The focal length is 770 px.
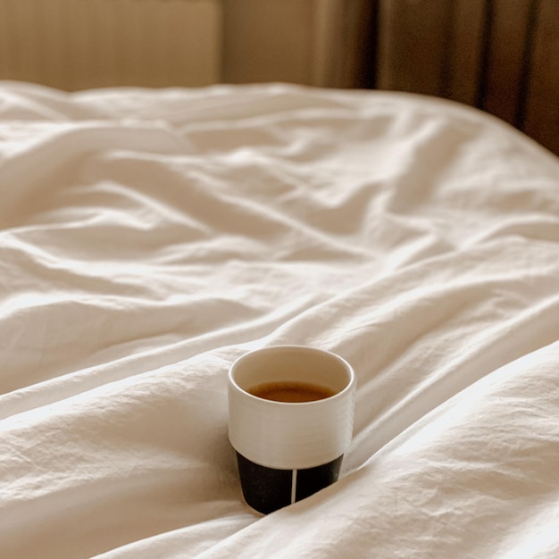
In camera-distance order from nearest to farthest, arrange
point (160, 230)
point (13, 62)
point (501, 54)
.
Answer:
point (160, 230) → point (501, 54) → point (13, 62)

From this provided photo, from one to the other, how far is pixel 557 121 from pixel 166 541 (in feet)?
4.17

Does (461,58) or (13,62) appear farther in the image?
(13,62)

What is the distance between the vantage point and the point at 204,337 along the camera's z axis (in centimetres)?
64

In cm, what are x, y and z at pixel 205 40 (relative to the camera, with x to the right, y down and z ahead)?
(-22, -72, 231)

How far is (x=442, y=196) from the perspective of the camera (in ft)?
3.37

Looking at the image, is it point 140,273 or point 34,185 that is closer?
point 140,273

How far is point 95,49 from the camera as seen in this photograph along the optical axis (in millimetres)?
2227

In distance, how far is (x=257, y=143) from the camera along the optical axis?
1175 mm

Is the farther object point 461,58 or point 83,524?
point 461,58

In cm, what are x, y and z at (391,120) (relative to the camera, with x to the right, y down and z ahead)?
(18, -26, 126)

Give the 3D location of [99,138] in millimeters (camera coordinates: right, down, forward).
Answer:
(-238, -186, 1017)

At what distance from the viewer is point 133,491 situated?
48cm

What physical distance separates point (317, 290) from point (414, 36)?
3.98 ft

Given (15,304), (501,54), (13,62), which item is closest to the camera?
(15,304)

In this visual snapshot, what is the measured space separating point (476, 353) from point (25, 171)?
0.58 meters

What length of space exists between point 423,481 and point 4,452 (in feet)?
0.83

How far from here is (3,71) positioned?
86.5 inches

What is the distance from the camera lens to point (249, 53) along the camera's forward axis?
8.23 ft

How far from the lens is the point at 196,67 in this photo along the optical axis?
2334 mm

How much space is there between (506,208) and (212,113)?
0.49m

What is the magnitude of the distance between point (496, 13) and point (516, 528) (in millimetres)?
1373

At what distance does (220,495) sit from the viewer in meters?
0.51
